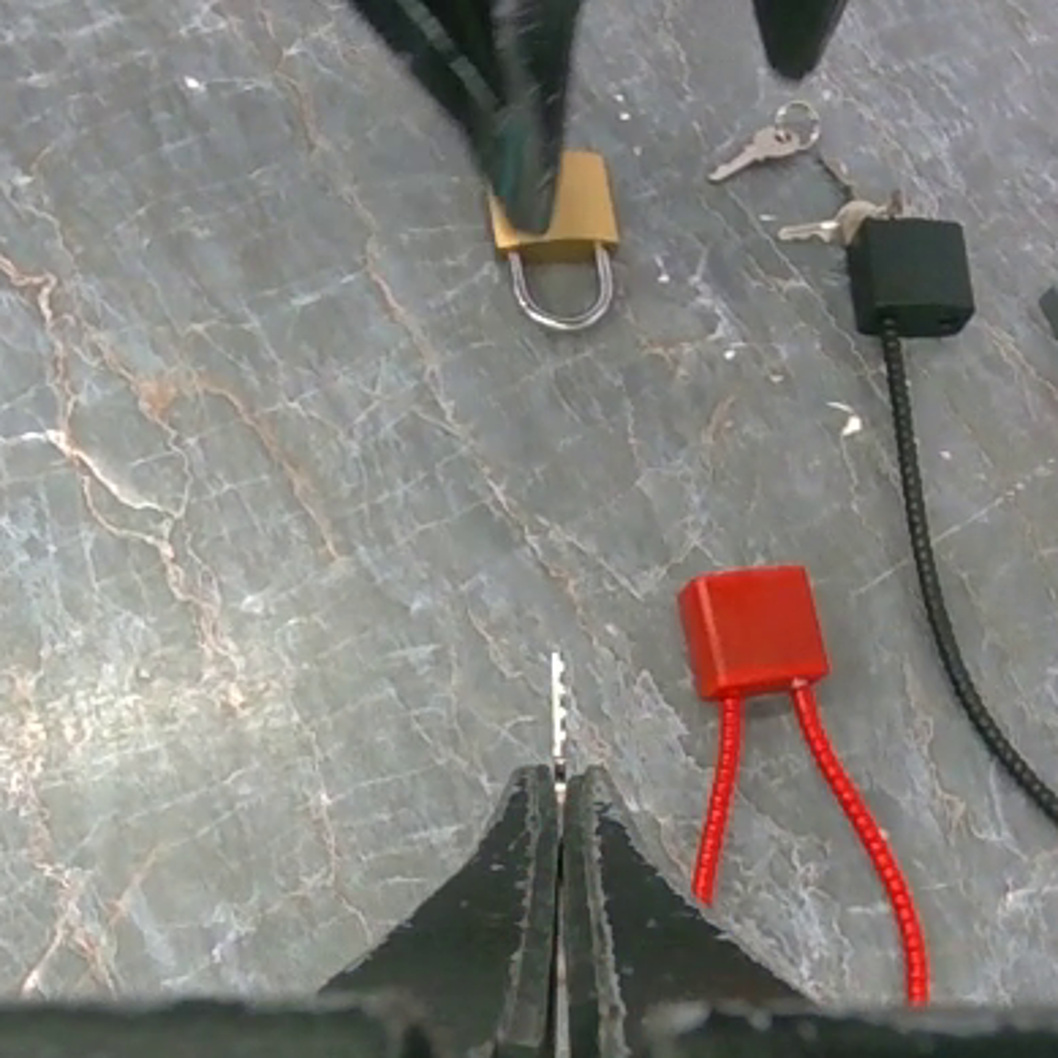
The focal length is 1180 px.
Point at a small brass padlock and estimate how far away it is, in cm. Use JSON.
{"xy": [586, 232], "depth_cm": 34.2}
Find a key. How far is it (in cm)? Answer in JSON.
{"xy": [787, 137], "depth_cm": 37.9}
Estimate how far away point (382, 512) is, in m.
0.32
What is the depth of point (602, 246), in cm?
34.6
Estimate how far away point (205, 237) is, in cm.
33.2
